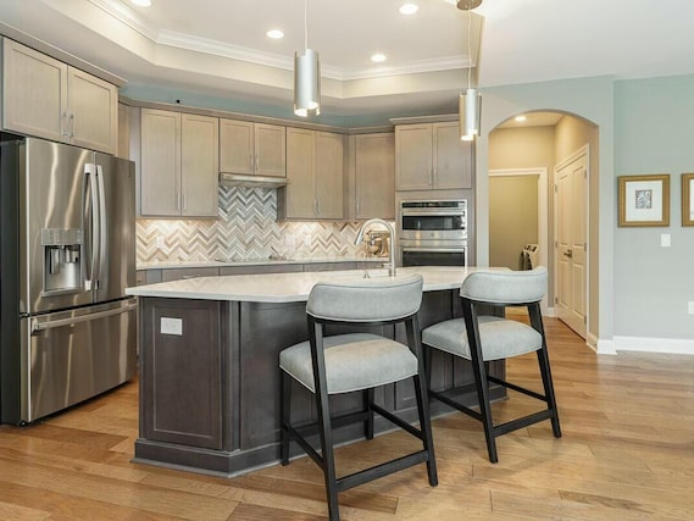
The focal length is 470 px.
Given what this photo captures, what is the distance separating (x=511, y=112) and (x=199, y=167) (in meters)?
3.18

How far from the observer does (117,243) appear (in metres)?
3.42

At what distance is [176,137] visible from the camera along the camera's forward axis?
4547 millimetres

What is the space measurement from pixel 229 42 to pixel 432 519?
13.4ft

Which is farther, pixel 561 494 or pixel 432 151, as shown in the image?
pixel 432 151

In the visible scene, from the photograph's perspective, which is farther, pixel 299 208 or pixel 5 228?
pixel 299 208

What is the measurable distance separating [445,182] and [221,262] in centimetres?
250

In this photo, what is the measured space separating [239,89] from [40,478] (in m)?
3.80

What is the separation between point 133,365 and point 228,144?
238cm

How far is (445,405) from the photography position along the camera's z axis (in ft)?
9.88

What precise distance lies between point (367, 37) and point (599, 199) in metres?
2.71

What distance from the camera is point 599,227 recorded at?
180 inches

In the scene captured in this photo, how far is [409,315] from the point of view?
2055mm

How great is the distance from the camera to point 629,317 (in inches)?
184

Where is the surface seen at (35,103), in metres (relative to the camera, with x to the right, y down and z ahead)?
(-2.00, -1.01, 2.98)

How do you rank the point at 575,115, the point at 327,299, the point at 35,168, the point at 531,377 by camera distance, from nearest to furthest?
the point at 327,299 → the point at 35,168 → the point at 531,377 → the point at 575,115

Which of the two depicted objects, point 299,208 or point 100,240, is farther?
point 299,208

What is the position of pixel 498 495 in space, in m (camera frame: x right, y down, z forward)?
(0.66, 1.04, 2.05)

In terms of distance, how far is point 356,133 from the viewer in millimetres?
5494

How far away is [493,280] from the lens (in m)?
2.41

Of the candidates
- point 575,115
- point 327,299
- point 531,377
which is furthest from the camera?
point 575,115

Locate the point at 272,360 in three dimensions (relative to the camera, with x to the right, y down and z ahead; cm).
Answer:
(-37, 50, 232)

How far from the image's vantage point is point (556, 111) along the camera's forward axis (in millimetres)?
4617
